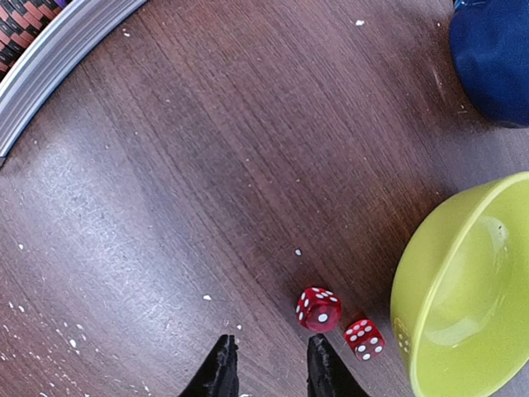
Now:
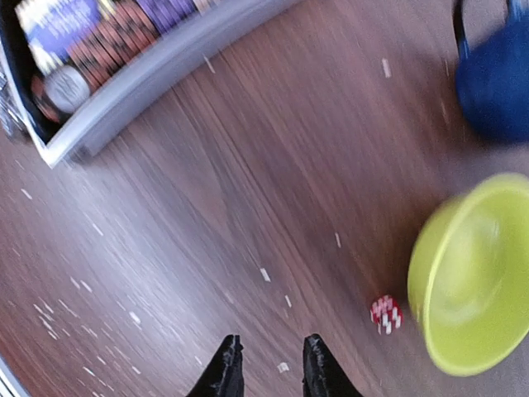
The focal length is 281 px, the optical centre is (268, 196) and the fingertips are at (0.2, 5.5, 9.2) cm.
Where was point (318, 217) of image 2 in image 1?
[271, 224]
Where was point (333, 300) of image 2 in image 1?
[296, 324]
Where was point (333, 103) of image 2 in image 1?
[288, 72]
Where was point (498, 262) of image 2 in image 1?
[502, 272]
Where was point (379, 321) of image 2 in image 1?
[356, 347]
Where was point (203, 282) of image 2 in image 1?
[139, 309]
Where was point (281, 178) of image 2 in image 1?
[218, 176]
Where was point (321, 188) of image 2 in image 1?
[273, 184]
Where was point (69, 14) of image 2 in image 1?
out of view
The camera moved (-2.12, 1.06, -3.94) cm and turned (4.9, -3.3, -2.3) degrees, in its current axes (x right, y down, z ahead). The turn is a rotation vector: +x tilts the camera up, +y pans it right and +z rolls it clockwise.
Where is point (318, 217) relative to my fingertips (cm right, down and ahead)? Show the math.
In image 1: (271, 224)
Lens distortion: small
Without the rotation = (271, 224) rotated by (-4.9, 3.3, 2.3) degrees = (286, 249)
Disparity in x = 286 − 318 = -32 px
Pixels from centre = 286 − 268 = 18 px
Depth = (focal length × move right − pixels from centre × move ahead) / disparity = (281 × (-2.12) − 18 × (-3.94)) / (-32) = (-595.72 − (-70.92)) / (-32) = -524.8 / (-32) = 16.4 cm
Right of the camera = (x − centre x) × depth / focal length = (318 − 268) × 16.4 / 281 = 2.9 cm
Down from the camera = (y − centre y) × depth / focal length = (217 − 196) × 16.4 / 281 = 1.2 cm
Offset = (right, down, depth) − fingertips = (2.9, 1.2, 16.4) − (0.2, 5.5, 9.2) = (2.7, -4.3, 7.2) cm
Between the fingers? no
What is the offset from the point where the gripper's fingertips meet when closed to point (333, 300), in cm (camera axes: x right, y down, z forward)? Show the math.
In image 1: (296, 324)
Lens distortion: small
Without the rotation = (296, 324) rotated by (-4.9, 3.3, 2.3) degrees = (308, 357)
Disparity in y = 357 − 300 = 57 px
Pixels from centre = 357 − 196 = 161 px
Depth = (focal length × move down − pixels from centre × move ahead) / disparity = (281 × 1.06 − 161 × (-3.94)) / 57 = (297.86 − (-634.34)) / 57 = 932.2 / 57 = 16.4 cm
Right of the camera ≈ 4.1 cm
Down from the camera ≈ 6.5 cm
Offset = (right, down, depth) − fingertips = (4.1, 6.5, 16.4) − (0.2, 5.5, 9.2) = (3.9, 1.0, 7.2) cm
Between the fingers? no
